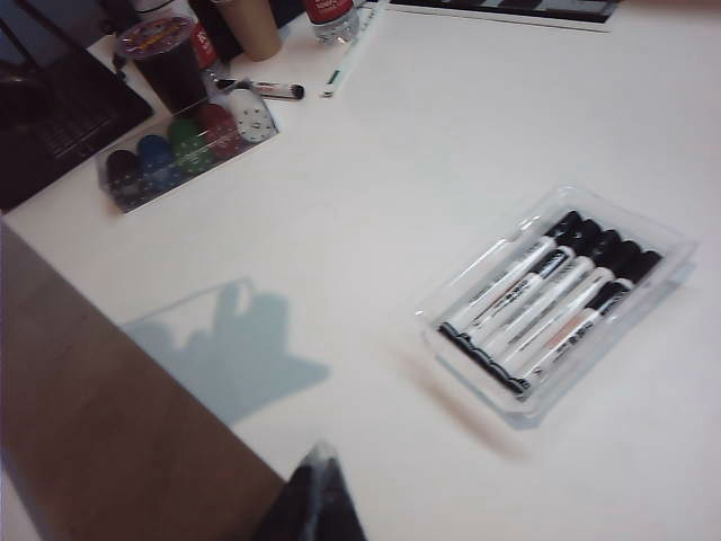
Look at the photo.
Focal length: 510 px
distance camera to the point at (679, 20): 527 mm
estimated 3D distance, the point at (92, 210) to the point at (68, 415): 282 mm
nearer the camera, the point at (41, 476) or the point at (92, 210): the point at (41, 476)
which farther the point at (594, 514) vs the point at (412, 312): the point at (412, 312)
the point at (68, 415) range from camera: 423 mm
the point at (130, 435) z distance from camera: 393 mm
